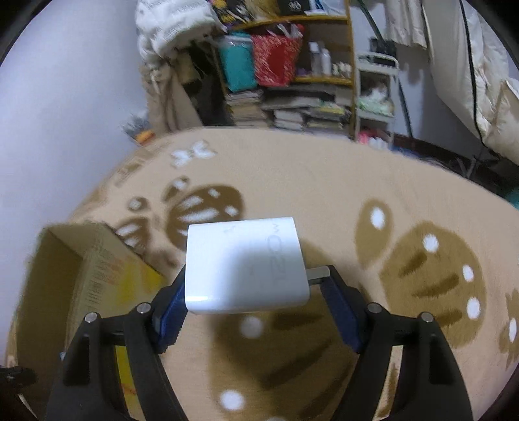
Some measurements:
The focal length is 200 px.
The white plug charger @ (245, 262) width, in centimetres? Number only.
6.0
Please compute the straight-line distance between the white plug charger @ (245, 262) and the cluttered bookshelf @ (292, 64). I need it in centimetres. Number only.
89.1
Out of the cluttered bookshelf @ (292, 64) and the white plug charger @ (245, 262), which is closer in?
white plug charger
